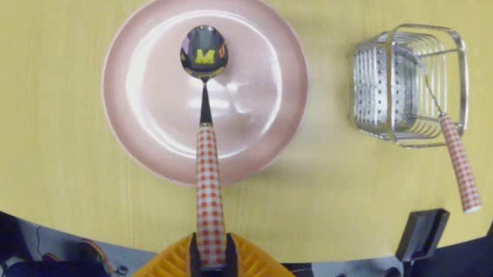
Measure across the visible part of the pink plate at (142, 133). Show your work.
Actual size ≈ 20.2 cm
Edges: (101, 85), (308, 85)
Apparent size = 308 − 101 = 207 px
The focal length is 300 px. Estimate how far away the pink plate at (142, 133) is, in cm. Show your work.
Distance from the camera = focal length × actual size / apparent size = 300 × 20.2 / 207 = 29.3 cm
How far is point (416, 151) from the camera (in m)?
0.28
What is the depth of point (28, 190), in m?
0.32
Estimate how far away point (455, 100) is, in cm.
26.5
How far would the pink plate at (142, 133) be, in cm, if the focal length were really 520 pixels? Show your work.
Distance from the camera = focal length × actual size / apparent size = 520 × 20.2 / 207 = 50.7 cm
